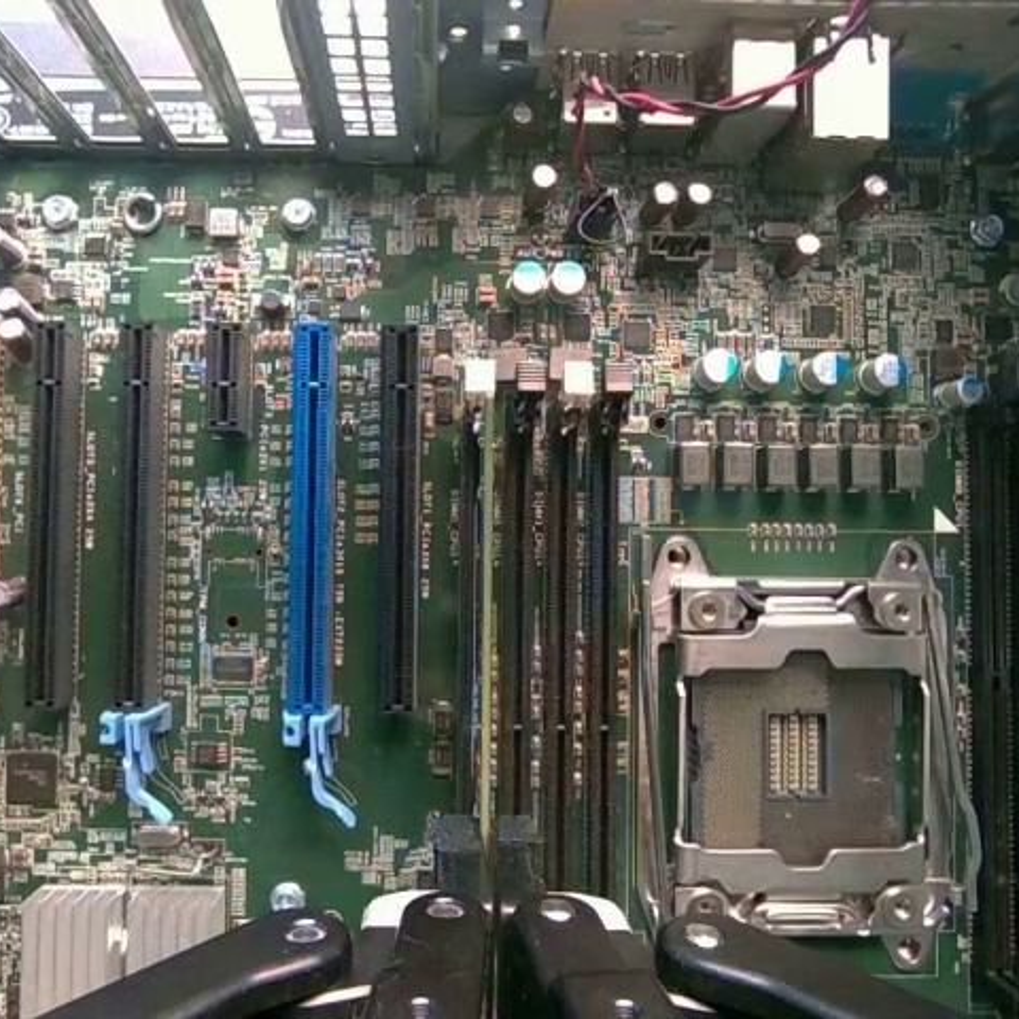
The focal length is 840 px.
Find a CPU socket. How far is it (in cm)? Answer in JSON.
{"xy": [801, 822], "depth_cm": 19.9}
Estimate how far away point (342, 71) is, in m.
0.166
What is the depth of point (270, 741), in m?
0.200
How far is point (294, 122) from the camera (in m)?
0.190
